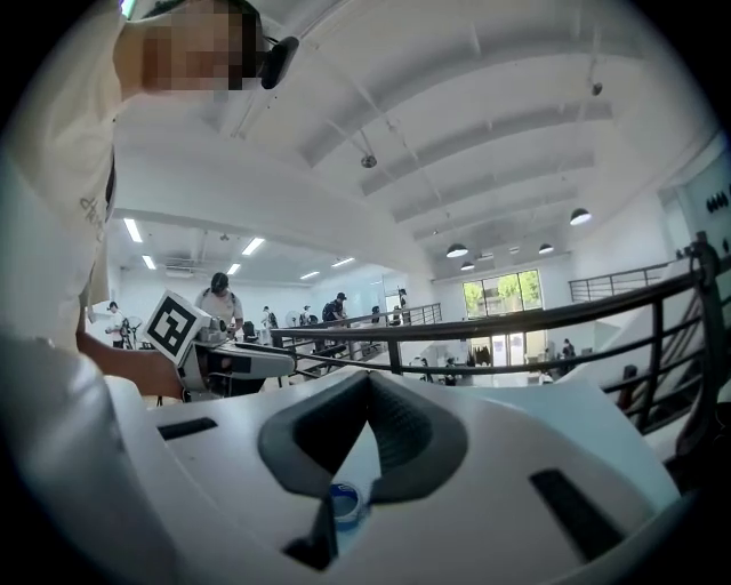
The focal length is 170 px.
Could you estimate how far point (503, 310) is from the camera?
524.9 centimetres

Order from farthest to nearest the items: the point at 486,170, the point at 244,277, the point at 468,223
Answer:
the point at 244,277
the point at 468,223
the point at 486,170

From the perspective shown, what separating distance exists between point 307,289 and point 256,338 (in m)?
2.77

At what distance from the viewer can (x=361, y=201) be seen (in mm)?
3679

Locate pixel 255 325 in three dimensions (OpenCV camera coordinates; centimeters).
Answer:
(-401.4, 128.6, 553.9)

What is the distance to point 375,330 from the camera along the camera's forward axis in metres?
0.98

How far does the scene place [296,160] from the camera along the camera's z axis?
2.30 m

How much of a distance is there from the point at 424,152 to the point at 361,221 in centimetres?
189.8

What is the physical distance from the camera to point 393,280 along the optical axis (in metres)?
5.38

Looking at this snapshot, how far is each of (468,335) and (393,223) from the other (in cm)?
472.1

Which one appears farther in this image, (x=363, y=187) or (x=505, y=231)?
(x=505, y=231)

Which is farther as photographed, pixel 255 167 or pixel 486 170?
pixel 486 170

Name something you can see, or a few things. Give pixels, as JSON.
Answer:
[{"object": "tape", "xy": [344, 504]}]

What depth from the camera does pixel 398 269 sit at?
15.834ft

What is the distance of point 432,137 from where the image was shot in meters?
2.27

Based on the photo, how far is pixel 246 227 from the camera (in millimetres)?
1764

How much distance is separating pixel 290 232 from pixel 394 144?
227.9 cm

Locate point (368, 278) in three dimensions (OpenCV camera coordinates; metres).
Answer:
(0.064, -0.361, 5.457)
